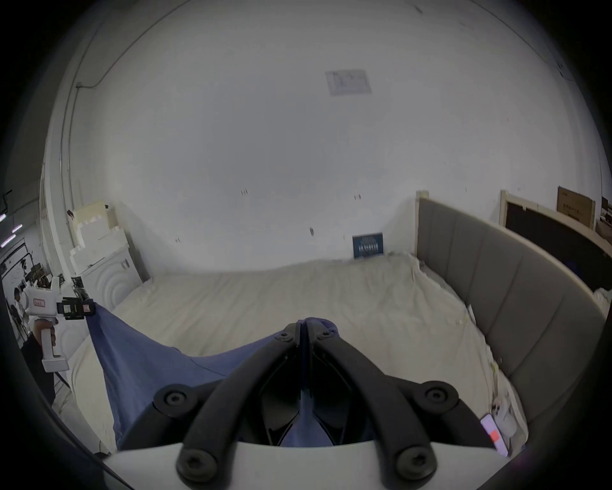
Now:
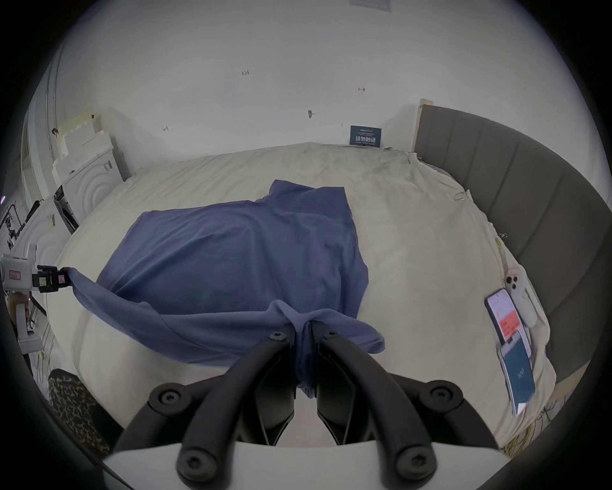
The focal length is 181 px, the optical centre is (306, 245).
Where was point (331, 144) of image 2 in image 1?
[336, 261]
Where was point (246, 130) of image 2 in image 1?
[254, 250]
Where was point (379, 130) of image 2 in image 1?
[380, 235]
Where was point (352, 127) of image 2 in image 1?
[354, 238]
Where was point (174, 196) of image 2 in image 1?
[194, 336]
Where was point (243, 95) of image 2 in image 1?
[246, 216]
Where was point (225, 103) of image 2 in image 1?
[230, 223]
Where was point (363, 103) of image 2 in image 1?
[361, 211]
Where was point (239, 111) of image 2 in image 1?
[244, 232]
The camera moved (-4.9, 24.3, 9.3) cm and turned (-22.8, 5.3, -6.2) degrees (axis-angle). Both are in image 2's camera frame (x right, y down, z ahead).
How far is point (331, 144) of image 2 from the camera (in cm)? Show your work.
In image 1: (336, 261)
Lens distortion: too large to triangulate
Depth by eye ≈ 87.7 cm
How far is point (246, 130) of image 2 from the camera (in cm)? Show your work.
In image 1: (254, 250)
Lens distortion: too large to triangulate
Depth by eye ≈ 88.0 cm
